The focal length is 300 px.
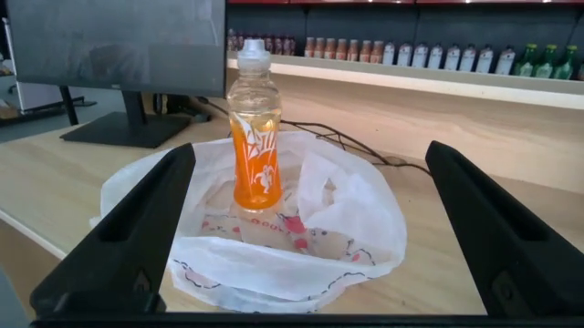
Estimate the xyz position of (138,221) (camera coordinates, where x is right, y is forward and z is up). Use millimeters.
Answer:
(-42, 80, -15)

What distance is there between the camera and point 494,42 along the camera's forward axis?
5.800ft

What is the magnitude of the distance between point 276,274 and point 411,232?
216 millimetres

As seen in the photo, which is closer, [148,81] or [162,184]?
[162,184]

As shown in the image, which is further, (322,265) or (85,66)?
(85,66)

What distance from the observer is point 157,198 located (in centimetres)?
8.9

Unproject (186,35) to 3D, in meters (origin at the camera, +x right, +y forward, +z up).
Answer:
(-0.215, 0.596, 0.263)

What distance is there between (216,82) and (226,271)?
43.9 centimetres

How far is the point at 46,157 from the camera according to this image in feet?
1.906

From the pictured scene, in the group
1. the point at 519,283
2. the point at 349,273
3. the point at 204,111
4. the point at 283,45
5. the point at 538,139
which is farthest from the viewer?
the point at 283,45

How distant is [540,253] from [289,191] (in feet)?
1.240

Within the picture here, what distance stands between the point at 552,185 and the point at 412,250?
0.341 m

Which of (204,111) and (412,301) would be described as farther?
(204,111)

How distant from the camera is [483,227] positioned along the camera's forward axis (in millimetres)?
87

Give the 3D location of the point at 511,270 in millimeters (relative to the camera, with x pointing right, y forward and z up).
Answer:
(55, 75, -27)

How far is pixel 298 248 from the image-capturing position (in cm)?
36.4

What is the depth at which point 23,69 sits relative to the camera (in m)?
0.656

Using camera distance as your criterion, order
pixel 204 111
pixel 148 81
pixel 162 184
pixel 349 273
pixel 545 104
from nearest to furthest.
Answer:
1. pixel 162 184
2. pixel 349 273
3. pixel 545 104
4. pixel 148 81
5. pixel 204 111

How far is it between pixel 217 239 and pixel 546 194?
538 mm

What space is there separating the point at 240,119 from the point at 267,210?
14.0cm

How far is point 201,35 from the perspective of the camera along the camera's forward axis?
591 mm

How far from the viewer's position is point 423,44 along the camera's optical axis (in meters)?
1.752

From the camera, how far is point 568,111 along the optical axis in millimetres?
463
